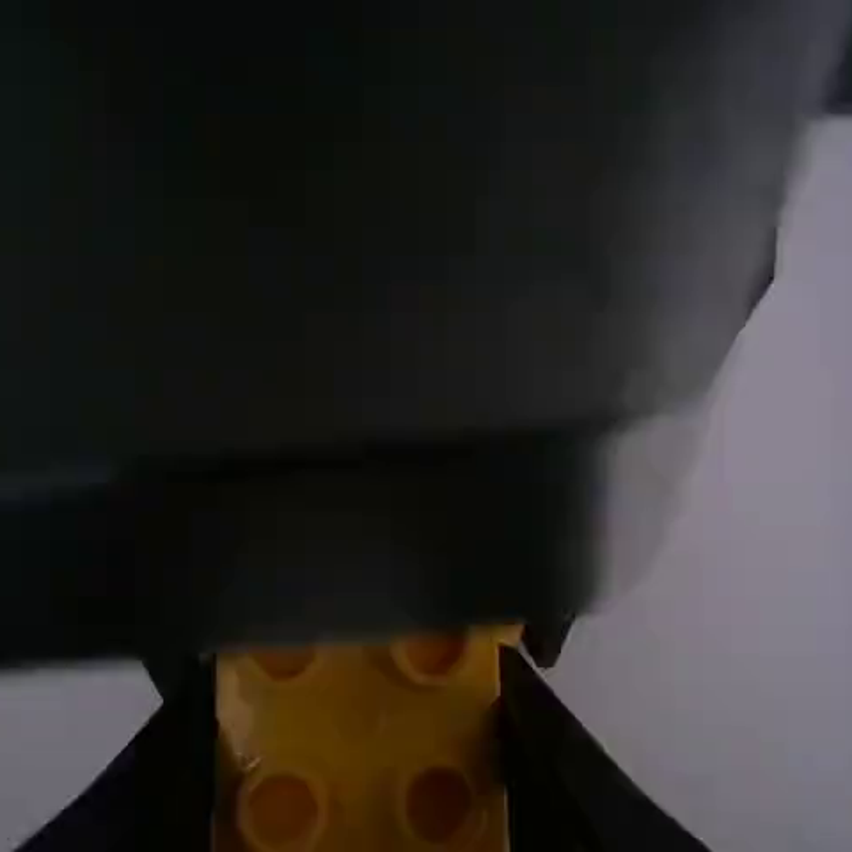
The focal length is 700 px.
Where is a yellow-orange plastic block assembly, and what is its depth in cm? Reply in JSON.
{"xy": [355, 746], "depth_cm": 7.6}
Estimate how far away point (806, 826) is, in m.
0.12
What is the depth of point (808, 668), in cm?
13.2
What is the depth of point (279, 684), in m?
0.08
